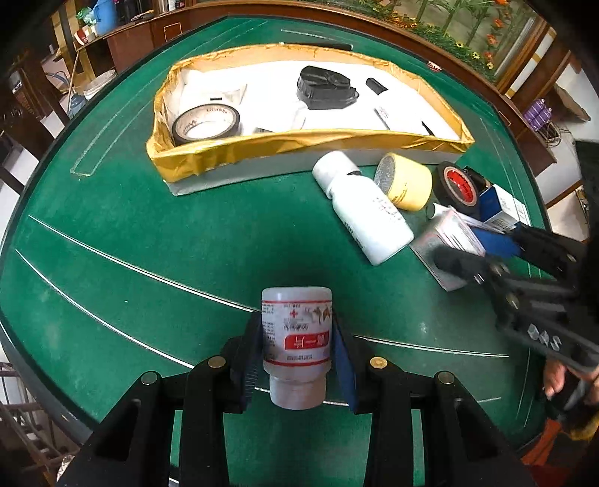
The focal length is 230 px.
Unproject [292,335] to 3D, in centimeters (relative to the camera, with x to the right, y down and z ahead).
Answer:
(-0.2, 3.3, 9.3)

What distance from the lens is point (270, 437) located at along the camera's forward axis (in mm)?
108

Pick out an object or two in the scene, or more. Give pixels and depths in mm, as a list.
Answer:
- small white bottle (296,337): 92 mm

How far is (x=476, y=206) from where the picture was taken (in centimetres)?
17.3

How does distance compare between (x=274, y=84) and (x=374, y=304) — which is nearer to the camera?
(x=374, y=304)

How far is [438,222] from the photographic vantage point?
13.3 cm

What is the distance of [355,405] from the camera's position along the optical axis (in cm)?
6.5

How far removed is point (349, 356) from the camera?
0.268ft

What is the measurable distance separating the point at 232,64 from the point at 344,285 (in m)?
0.272

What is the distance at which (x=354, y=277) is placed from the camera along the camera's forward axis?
5.82 inches

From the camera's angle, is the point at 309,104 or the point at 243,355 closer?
the point at 243,355

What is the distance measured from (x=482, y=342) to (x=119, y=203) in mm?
333

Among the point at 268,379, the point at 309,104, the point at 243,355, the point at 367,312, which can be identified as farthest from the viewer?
the point at 309,104

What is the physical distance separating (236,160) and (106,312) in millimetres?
137

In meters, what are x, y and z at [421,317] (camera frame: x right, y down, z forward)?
(0.091, 0.043, 0.145)

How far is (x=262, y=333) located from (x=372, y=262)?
78 millimetres

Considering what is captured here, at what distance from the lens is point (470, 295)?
15.7 centimetres

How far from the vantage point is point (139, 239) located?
0.136 metres
